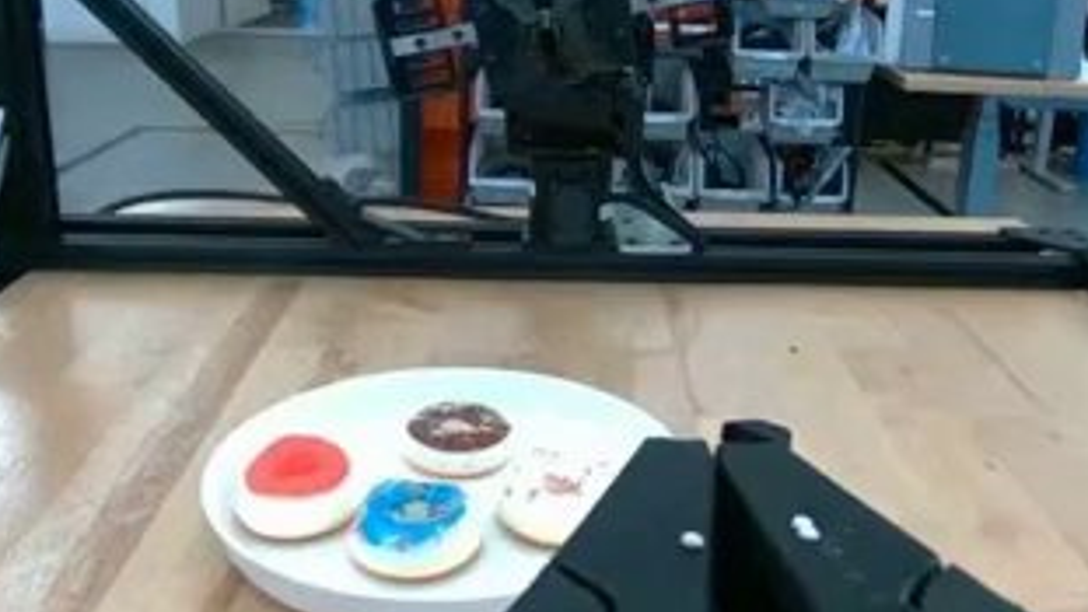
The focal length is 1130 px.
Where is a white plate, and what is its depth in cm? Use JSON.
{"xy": [355, 410], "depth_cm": 51.7}
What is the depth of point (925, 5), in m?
2.199
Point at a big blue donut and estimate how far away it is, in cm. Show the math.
Pixel: (418, 508)
Edges: (362, 515), (463, 515)
Apparent size = 463 − 362 = 101 px
True size ≈ 3.9 cm
Depth = focal length × true size ÷ apparent size = 1130 × 3.9 ÷ 101 = 43.6 cm
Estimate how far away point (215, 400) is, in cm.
56.7
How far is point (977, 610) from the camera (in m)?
0.066
